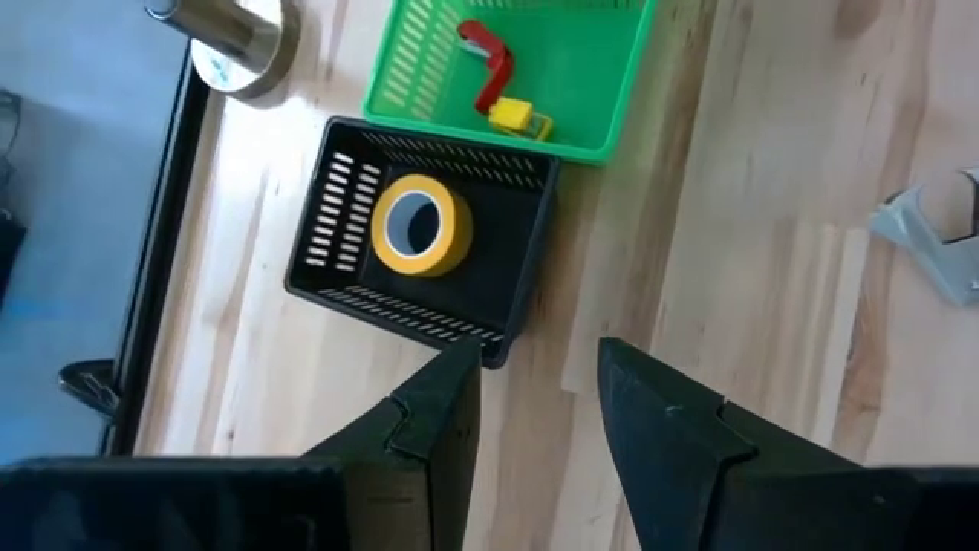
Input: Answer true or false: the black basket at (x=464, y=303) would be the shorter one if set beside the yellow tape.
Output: false
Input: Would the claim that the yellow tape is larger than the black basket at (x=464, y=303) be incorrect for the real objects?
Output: yes
